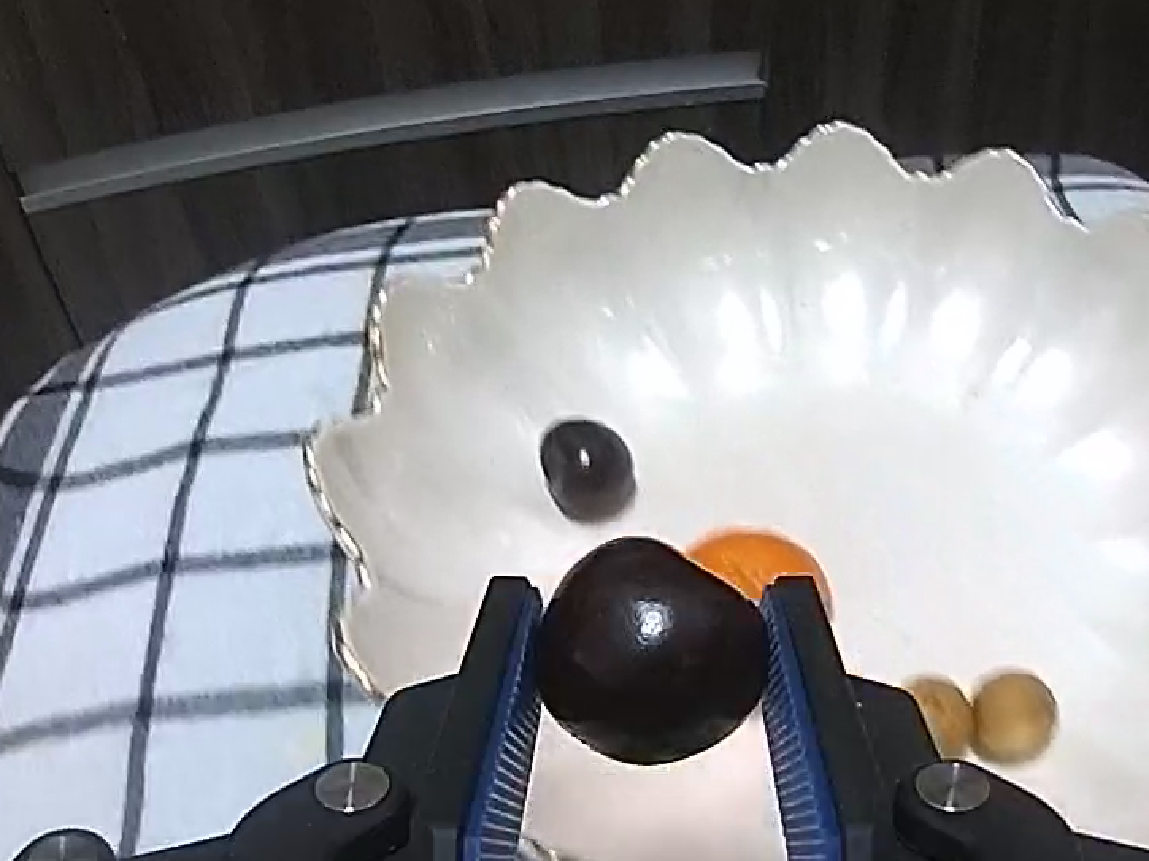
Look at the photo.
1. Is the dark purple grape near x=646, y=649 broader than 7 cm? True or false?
false
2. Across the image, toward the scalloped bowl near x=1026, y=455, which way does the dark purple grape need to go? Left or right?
right
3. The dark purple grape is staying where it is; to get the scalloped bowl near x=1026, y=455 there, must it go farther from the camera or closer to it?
closer
